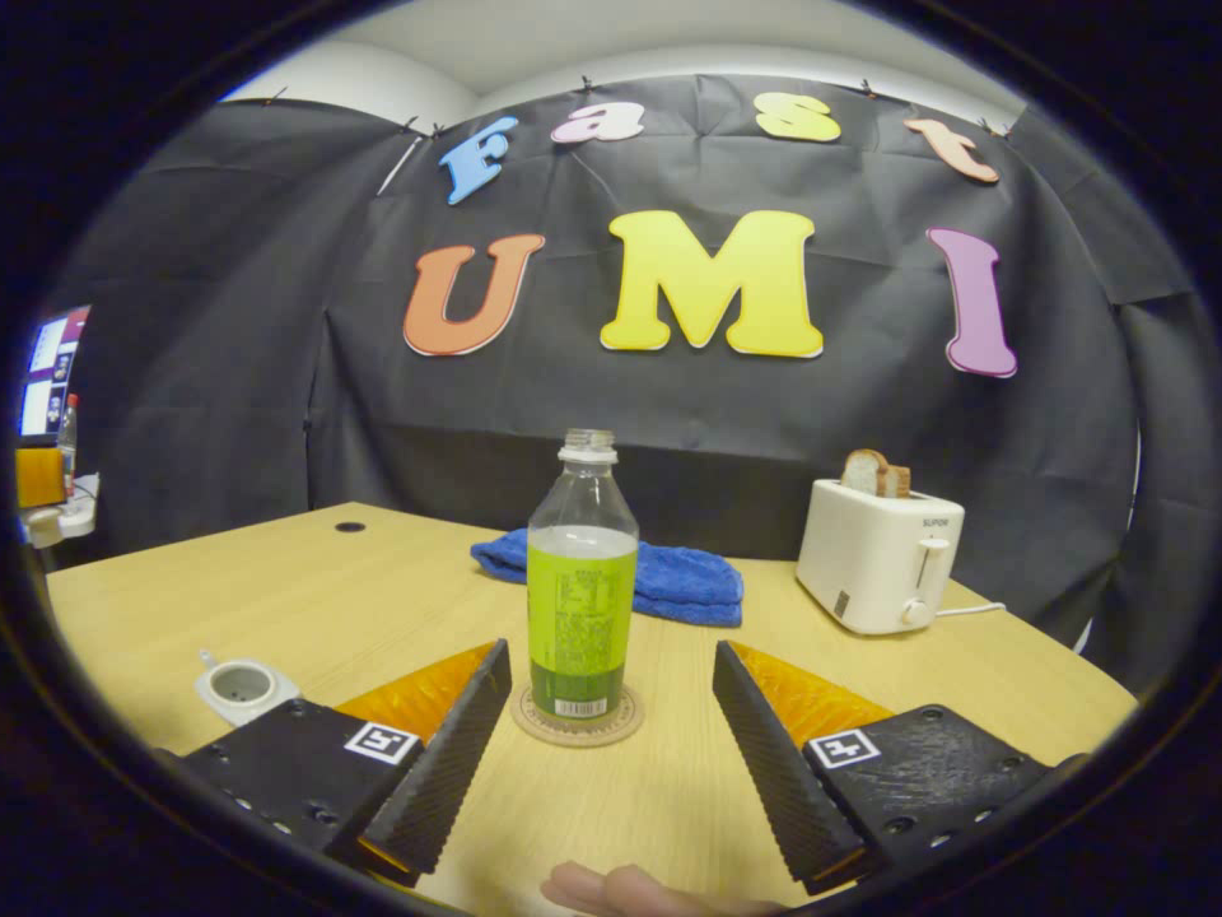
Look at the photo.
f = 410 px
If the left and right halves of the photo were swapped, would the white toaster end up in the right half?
No
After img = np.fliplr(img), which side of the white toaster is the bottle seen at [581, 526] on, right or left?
Right
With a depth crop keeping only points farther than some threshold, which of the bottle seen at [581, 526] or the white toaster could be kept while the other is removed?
The white toaster
